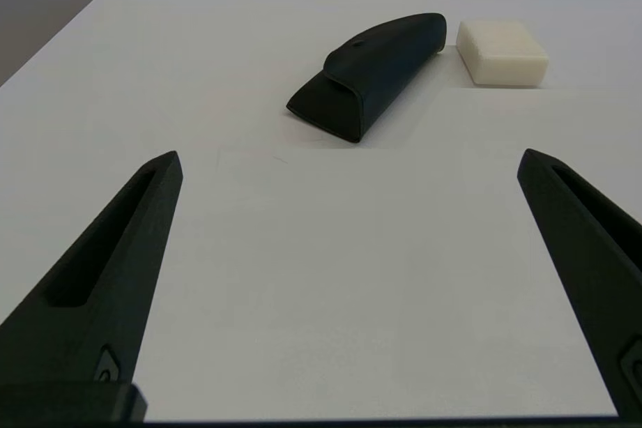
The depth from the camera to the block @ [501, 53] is 38.2 centimetres.
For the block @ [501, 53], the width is 7.8 centimetres.
